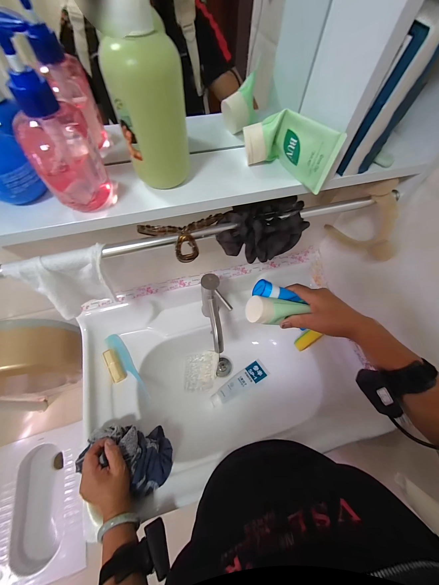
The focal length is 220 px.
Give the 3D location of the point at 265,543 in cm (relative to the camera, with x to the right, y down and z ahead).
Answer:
(4.0, 22.0, 19.4)

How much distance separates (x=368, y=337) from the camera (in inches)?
13.59

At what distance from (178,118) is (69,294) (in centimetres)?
29.4

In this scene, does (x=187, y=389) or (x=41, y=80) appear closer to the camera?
(x=41, y=80)

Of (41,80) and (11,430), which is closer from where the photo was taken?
(41,80)

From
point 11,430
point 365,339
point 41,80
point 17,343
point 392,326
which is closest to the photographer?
point 41,80

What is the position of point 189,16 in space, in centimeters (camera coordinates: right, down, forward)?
(-7.5, -69.2, 55.5)

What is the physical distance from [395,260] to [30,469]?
5.914 feet

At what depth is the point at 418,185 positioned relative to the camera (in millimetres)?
364

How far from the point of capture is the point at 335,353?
61.8 centimetres

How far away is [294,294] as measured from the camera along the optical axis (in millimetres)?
374

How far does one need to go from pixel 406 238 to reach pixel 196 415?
2.065 ft

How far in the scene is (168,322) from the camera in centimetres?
66.9

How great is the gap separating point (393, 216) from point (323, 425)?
0.486 metres

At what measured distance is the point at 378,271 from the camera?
450 mm

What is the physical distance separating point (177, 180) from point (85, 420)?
54.1 cm

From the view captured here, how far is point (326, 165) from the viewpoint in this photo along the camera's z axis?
0.259m

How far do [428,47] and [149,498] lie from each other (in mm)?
764

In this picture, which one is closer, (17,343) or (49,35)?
(49,35)

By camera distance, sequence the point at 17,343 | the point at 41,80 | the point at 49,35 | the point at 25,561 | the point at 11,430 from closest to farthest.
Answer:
the point at 41,80
the point at 49,35
the point at 17,343
the point at 25,561
the point at 11,430

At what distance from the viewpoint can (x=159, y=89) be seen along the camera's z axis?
0.206 metres

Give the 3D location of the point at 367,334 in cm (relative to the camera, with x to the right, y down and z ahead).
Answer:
(23.1, 6.5, 34.7)

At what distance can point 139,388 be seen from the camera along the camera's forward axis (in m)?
0.576
